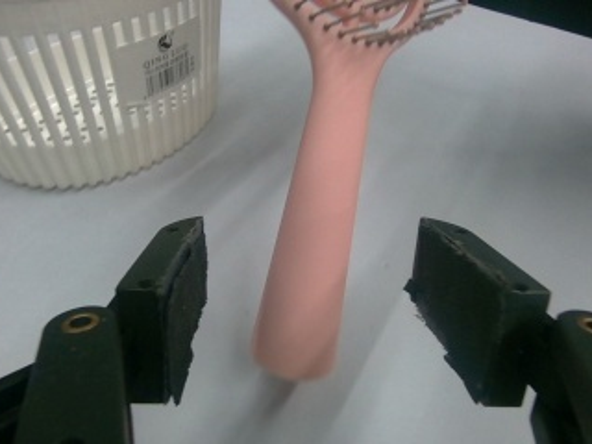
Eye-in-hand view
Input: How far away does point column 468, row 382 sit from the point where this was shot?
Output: 80 mm
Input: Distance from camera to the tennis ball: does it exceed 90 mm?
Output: Not found
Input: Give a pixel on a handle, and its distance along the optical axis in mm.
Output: column 313, row 250, 129 mm
